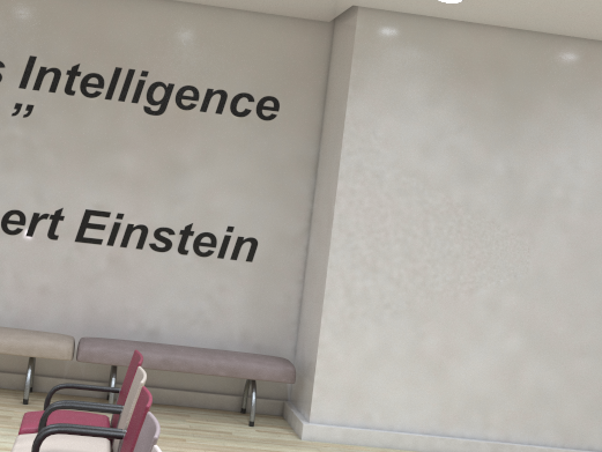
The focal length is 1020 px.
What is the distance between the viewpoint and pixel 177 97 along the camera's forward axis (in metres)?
8.89

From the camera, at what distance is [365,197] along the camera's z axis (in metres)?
8.37

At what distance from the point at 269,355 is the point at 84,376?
1.63 meters

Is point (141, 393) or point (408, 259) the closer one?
point (141, 393)

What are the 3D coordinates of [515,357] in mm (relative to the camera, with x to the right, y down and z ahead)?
(1753, 1076, 8674)

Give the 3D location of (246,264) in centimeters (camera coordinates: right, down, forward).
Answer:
(-48, 34, 907)

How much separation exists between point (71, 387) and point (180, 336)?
303 cm

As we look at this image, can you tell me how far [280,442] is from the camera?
8.11 metres

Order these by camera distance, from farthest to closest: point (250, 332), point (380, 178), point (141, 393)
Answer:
point (250, 332), point (380, 178), point (141, 393)

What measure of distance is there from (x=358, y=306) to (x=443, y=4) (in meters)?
2.48

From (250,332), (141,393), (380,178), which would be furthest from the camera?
(250,332)

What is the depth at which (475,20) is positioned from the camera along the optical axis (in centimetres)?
833

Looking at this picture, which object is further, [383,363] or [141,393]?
[383,363]

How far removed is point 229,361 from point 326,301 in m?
0.96

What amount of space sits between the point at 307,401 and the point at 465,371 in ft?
4.29

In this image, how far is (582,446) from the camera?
28.9ft

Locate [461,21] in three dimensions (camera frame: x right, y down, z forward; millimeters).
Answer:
(1308, -1676, 8471)

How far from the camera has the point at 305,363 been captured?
8729 mm

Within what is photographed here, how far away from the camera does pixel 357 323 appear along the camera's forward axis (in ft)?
27.6

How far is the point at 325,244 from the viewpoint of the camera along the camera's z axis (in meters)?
8.51

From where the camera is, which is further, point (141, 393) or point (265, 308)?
point (265, 308)

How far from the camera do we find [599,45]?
28.6 feet

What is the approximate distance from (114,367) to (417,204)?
9.26 feet
